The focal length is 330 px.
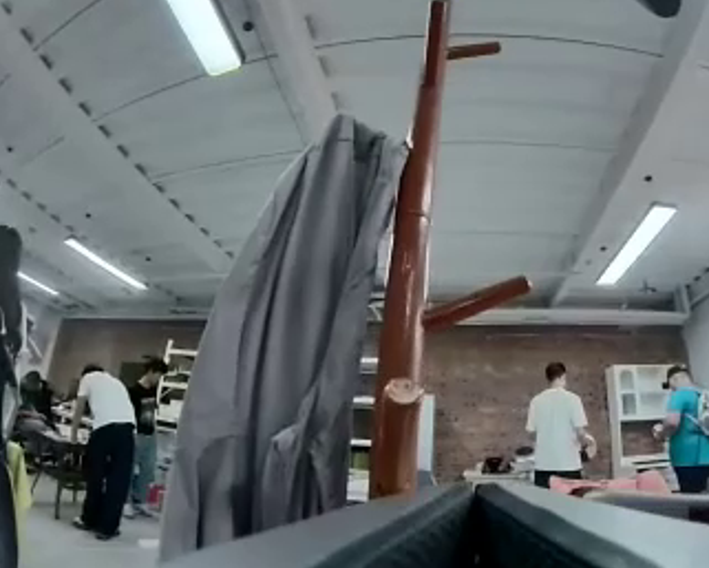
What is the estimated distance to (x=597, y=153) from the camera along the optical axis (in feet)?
6.068

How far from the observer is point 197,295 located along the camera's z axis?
5.252m

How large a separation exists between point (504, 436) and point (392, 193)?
391.3 centimetres

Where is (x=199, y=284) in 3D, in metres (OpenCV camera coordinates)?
(-2.182, -0.026, 4.879)

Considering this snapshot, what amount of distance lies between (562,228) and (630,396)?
231.0 centimetres

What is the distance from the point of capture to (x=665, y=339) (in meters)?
2.974

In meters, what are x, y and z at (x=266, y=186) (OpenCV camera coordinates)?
(-0.772, -0.824, 2.980)

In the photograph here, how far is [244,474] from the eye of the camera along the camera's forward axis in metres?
0.196

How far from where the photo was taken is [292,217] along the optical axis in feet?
0.901

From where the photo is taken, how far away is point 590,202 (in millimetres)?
2260

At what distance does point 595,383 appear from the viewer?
3148 mm

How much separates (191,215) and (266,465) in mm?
3853

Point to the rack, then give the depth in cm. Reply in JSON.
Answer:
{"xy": [414, 253], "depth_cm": 26.0}

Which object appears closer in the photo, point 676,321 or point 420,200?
point 420,200

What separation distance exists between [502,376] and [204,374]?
4.012m

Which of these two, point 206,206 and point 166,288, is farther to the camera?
point 166,288

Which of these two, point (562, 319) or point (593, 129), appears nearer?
point (593, 129)

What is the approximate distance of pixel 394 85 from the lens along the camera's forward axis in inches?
74.12
